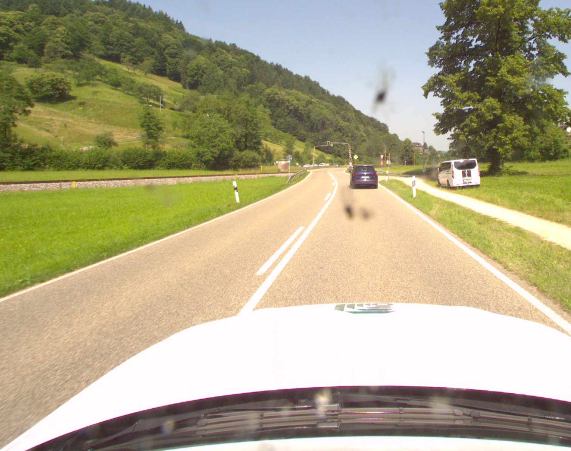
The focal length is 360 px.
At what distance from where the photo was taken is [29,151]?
63.7 metres

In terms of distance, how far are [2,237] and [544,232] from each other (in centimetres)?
1512

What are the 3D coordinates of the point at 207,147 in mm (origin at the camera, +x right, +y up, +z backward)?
(-15068, 15650, -75924)

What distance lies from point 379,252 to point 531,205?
795 cm

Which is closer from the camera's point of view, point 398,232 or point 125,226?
point 398,232

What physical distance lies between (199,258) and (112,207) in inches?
531

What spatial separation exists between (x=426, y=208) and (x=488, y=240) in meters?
5.62

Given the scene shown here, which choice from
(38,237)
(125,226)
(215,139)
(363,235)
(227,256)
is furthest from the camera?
(215,139)

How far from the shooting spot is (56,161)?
65.3m

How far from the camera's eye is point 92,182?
3717 centimetres

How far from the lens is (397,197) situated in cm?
1692

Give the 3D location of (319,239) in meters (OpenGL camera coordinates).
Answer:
(0.79, -0.29, -7.87)

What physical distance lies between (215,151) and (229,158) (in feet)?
21.2

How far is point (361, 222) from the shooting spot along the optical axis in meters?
9.94

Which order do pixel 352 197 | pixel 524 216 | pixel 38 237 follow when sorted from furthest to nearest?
pixel 352 197
pixel 38 237
pixel 524 216

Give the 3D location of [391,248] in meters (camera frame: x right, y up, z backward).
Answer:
(2.03, -0.44, -6.69)

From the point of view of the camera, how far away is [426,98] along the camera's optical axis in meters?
35.9

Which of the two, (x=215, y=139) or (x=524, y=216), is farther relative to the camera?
(x=215, y=139)

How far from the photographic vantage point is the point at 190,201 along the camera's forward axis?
842 inches

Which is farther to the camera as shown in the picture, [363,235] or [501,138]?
[501,138]

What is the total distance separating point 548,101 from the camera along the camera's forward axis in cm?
2710

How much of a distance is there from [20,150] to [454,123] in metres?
63.9

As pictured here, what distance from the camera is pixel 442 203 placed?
13166 millimetres
